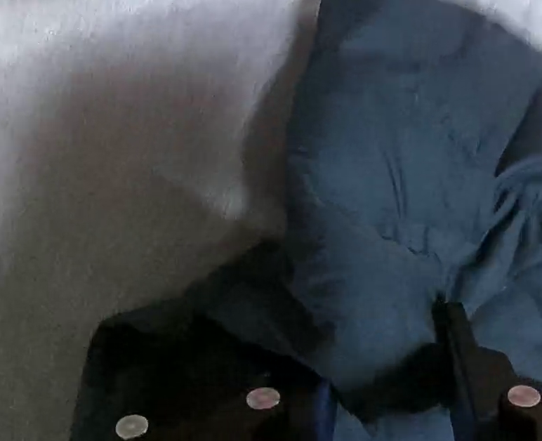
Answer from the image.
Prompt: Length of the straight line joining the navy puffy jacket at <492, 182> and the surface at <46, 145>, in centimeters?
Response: approx 14.9 cm

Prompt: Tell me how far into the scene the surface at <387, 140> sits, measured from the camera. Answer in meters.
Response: Depth: 0.119 m.

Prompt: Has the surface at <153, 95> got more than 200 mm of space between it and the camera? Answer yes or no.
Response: No.

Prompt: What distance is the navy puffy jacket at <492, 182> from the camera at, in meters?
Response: The camera is 0.118 m from the navy puffy jacket at <492, 182>.

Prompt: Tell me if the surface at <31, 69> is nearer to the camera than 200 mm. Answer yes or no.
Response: Yes.

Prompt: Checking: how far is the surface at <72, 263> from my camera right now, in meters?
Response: It's about 0.123 m away.

